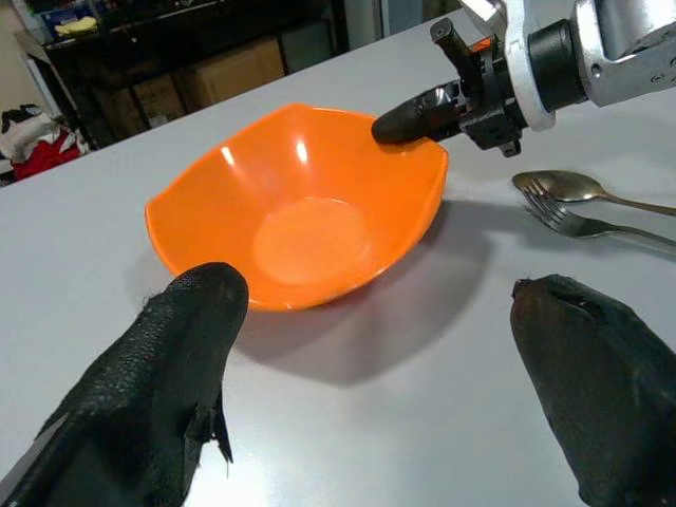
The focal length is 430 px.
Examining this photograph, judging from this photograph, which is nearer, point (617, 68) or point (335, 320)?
point (617, 68)

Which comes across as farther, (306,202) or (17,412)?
(306,202)

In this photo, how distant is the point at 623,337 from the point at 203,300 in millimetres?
71

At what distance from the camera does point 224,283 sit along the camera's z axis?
0.09 meters

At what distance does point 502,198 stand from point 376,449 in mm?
231

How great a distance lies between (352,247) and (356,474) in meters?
0.16

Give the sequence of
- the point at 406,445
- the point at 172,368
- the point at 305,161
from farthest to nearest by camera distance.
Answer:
the point at 305,161 → the point at 406,445 → the point at 172,368

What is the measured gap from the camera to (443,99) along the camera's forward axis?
27.6cm

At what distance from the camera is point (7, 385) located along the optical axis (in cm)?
28.1

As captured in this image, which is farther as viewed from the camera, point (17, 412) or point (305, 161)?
point (305, 161)

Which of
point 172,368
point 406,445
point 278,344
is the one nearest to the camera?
point 172,368

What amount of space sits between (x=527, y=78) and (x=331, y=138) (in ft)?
0.53

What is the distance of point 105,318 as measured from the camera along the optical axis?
31.7cm

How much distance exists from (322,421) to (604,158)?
12.96 inches

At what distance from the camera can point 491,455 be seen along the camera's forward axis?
0.20 metres

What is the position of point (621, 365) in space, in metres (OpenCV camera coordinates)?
(0.043, 0.017, 0.066)

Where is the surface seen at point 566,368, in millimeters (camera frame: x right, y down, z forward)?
(41, 21, 78)

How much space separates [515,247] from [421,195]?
0.08 metres

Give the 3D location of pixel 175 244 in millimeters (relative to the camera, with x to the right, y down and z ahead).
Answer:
(-113, -8, 290)

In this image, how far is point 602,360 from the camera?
0.07 metres

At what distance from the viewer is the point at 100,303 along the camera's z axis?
0.33 meters

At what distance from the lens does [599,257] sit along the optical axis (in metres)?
0.29

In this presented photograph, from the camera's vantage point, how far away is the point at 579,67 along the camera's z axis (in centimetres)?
23.3
